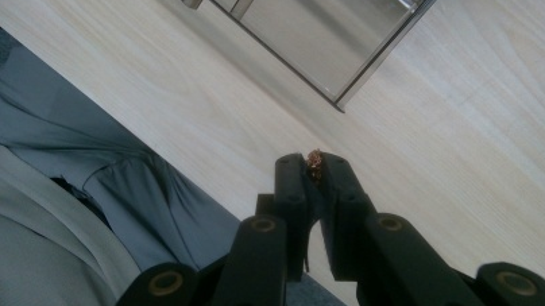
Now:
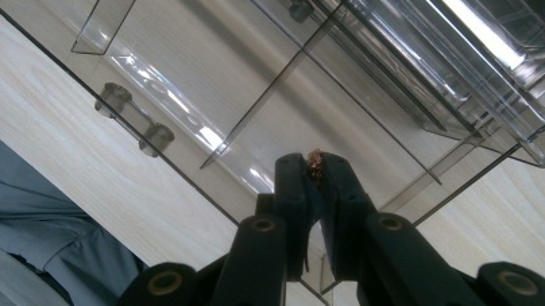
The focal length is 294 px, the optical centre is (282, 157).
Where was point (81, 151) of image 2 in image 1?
[115, 65]
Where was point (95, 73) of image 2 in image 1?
out of view
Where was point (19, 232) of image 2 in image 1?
[59, 158]
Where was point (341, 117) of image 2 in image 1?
[343, 10]
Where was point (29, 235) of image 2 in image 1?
[67, 160]
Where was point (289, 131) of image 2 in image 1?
[298, 27]
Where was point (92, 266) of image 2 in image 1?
[124, 190]
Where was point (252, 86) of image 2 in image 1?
out of view
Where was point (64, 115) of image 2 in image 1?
[99, 31]
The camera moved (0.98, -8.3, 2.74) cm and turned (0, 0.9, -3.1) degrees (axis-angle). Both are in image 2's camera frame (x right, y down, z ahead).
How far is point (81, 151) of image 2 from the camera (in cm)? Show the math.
In image 1: (115, 65)
Lens distortion: small
Corrected for the turn = (115, 65) rotated by (0, -0.9, 3.1) degrees = (114, 55)
Disparity in y = 55 - 151 = -96 px
Pixels from centre = 55 - 157 = -102 px
Depth = (focal length * move down - pixels from centre * move ahead) / disparity = (294 * (-8.3) - (-102) * 2.74) / (-96) = (-2440.2 - (-279.48)) / (-96) = -2160.72 / (-96) = 22.5 cm
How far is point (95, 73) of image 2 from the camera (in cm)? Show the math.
In image 1: out of view, so can't triangulate
Depth: about 12.2 cm
